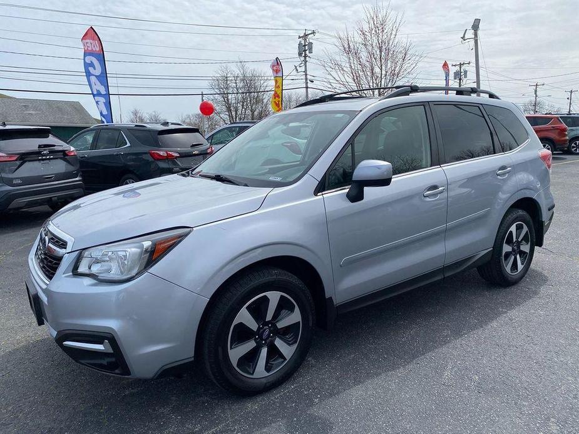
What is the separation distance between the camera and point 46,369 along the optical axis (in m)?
2.95

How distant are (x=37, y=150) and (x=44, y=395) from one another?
555 cm

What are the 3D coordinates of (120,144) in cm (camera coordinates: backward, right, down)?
(-871, -335, -143)

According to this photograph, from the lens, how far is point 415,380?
2.70 metres

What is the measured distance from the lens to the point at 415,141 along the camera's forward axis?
335 centimetres

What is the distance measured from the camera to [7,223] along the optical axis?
25.5 feet

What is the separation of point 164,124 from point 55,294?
7.11 meters

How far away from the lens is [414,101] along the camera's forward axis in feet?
11.1

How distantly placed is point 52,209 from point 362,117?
783 cm

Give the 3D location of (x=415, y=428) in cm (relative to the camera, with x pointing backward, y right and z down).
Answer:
(-228, 65, 110)

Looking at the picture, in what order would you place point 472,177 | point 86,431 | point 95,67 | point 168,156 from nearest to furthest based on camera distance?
point 86,431
point 472,177
point 168,156
point 95,67

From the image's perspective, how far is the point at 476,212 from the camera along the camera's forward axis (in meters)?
3.56

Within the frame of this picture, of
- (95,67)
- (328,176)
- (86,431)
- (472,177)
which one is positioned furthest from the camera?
(95,67)

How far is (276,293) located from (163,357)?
2.28 ft

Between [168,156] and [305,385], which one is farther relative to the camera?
[168,156]

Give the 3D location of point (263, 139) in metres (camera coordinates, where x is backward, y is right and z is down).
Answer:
(-3.61, -0.22, -0.64)

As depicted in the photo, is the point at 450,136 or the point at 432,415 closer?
the point at 432,415

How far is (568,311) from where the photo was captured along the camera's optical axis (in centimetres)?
358

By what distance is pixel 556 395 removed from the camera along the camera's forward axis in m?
2.51

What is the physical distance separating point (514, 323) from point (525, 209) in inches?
49.6

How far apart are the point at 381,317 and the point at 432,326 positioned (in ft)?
1.31

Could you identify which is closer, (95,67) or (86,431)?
(86,431)

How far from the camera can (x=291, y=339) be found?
2.68m
